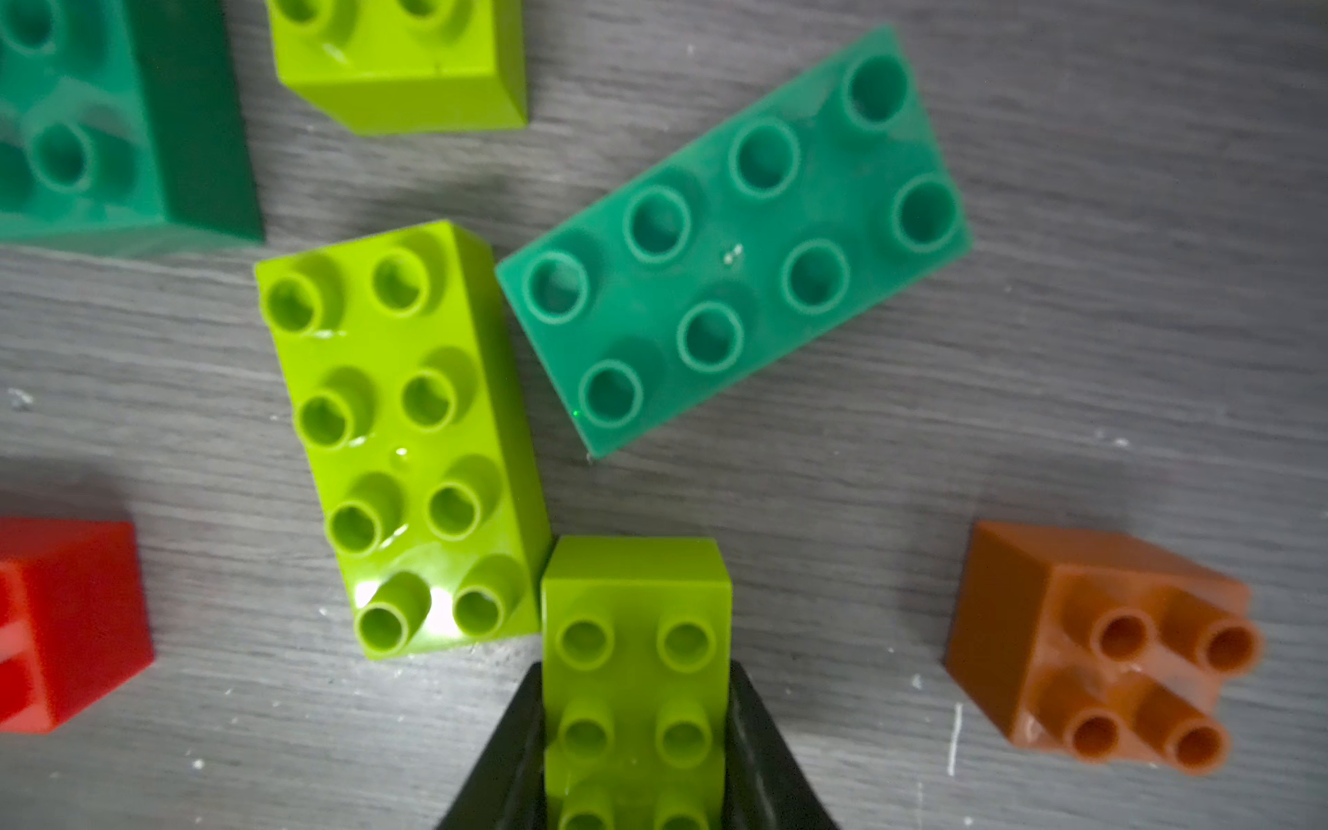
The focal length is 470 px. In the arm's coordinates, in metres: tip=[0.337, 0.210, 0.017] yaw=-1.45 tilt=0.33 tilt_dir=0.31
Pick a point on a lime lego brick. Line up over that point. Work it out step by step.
Lime lego brick: at (635, 604)
Spot straight below the gripper: (642, 683)
Gap right in the picture ~ -0.001 m
Gap up in the picture ~ 0.024 m
Picture right, in the arm's axes = (cos(yaw), sin(yaw)) = (cos(-1.45), sin(-1.45)) = (0.121, -0.993)
Picture up, in the arm's axes = (-sin(yaw), cos(yaw)) = (0.993, 0.121)
Move = gap right * picture right + gap up * picture up = -0.001 * (0.121, -0.993) + 0.024 * (0.993, 0.121) = (0.024, 0.004) m
New position = tip + move = (0.337, 0.210) + (0.024, 0.004) = (0.361, 0.214) m
Length of the move = sqrt(0.024**2 + 0.004**2) = 0.024 m
Lined up already (within 0.02 m)? 0.024 >= 0.02, so no
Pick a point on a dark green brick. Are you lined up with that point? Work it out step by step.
Dark green brick: at (733, 244)
Spot straight below the gripper: (642, 683)
Gap right in the picture ~ 0.012 m
Gap up in the picture ~ 0.078 m
Picture right, in the arm's axes = (cos(yaw), sin(yaw)) = (cos(-1.45), sin(-1.45)) = (0.121, -0.993)
Picture up, in the arm's axes = (-sin(yaw), cos(yaw)) = (0.993, 0.121)
Move = gap right * picture right + gap up * picture up = 0.012 * (0.121, -0.993) + 0.078 * (0.993, 0.121) = (0.079, -0.002) m
New position = tip + move = (0.337, 0.210) + (0.079, -0.002) = (0.416, 0.208) m
Length of the move = sqrt(0.079**2 + (-0.002)**2) = 0.079 m
Lined up (within 0.02 m)? 0.079 >= 0.02, so no
